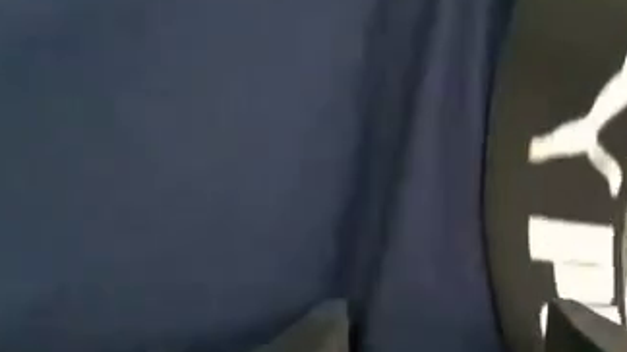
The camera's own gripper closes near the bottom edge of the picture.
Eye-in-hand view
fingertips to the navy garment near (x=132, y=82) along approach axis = 2.5 centimetres
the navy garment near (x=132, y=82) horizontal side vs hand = left
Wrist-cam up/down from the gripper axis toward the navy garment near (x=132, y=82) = up
